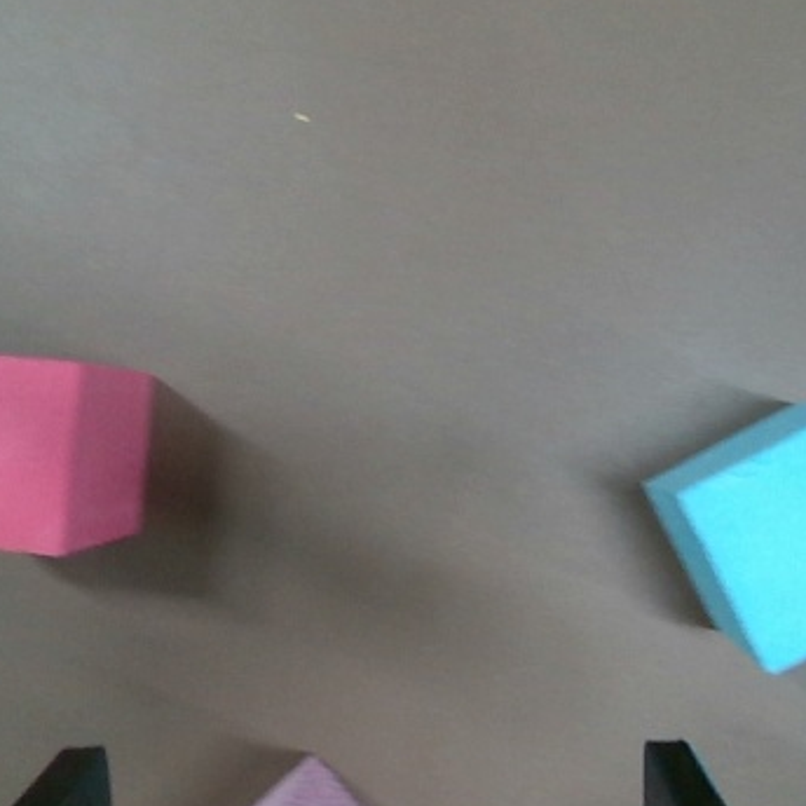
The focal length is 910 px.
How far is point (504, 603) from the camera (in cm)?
32.2
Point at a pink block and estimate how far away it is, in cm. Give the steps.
Location: (15, 455)
Edges: (8, 549), (26, 360)
Size in pixels = sqrt((26 - 8)^2 + (549 - 360)^2) = 190 px
Physical size ≈ 5.7 cm
Depth = focal length * physical size / size in pixels = 910 * 5.7 / 190 = 27.3 cm
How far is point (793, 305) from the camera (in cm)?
31.7
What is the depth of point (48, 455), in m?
0.272
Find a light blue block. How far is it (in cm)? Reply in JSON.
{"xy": [800, 528], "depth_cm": 25.8}
